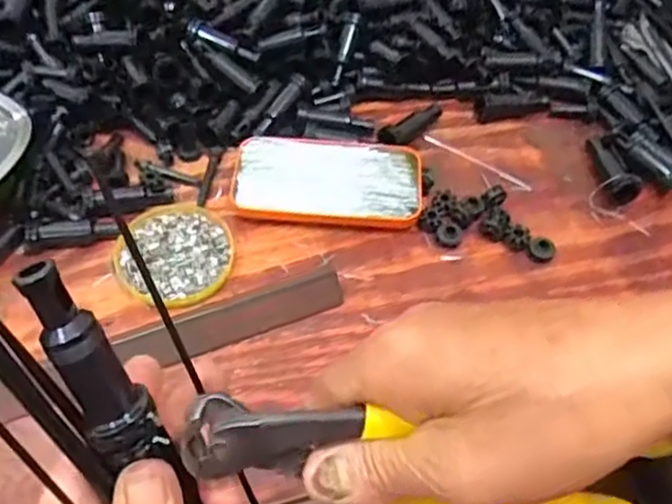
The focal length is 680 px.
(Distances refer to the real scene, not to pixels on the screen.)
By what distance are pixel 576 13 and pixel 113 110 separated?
446 mm

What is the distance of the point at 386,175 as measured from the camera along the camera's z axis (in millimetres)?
539

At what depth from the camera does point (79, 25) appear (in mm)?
597

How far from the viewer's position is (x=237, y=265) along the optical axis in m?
0.50

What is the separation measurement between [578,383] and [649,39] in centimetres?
61.9

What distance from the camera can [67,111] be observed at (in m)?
0.55

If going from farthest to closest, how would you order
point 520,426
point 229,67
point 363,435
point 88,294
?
1. point 229,67
2. point 88,294
3. point 363,435
4. point 520,426

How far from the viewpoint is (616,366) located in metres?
0.18

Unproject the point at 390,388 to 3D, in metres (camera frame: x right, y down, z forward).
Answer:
(0.017, 0.043, 0.216)

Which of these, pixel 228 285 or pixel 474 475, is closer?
pixel 474 475

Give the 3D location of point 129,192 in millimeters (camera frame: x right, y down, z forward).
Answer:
(-161, -47, 526)

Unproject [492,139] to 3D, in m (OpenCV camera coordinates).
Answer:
(0.138, -0.099, 0.600)

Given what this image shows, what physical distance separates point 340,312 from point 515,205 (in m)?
0.18

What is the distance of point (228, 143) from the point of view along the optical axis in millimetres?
560

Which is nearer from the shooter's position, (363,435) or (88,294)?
(363,435)

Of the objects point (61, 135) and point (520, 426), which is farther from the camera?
point (61, 135)

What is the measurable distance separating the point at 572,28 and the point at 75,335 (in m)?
0.60

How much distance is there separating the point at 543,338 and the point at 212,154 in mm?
411

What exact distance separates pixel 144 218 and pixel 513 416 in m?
0.38

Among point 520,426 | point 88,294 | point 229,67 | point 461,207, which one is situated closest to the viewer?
point 520,426

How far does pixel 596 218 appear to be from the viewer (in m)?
0.55

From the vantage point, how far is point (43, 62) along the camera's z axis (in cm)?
57.8

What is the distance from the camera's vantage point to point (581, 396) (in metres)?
0.18
